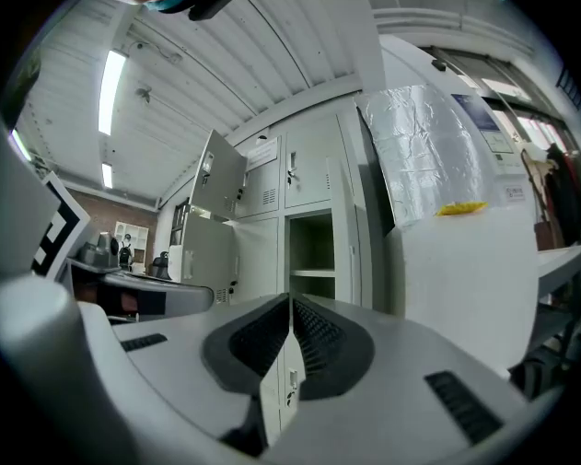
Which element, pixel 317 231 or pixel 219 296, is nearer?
pixel 219 296

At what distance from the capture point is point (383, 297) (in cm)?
62.4

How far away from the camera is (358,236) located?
0.40 m

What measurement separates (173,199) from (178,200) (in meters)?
0.14

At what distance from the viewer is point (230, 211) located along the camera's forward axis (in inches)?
27.25

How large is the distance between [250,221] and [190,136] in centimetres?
217.3

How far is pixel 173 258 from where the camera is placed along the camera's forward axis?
1498mm

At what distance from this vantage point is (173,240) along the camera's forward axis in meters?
3.27

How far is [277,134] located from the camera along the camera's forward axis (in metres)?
0.66

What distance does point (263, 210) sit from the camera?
1.977ft

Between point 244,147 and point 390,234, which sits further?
point 244,147

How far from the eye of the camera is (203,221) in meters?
0.54

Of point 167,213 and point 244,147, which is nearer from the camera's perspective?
point 244,147

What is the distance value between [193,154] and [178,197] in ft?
5.45

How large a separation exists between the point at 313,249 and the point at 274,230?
0.39 metres

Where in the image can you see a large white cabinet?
(456, 273)

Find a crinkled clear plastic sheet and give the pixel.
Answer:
[423,149]

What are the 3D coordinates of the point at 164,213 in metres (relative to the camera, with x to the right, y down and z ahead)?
(-3.904, -0.569, 3.444)

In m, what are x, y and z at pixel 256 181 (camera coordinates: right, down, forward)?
(-0.171, -0.253, 0.663)
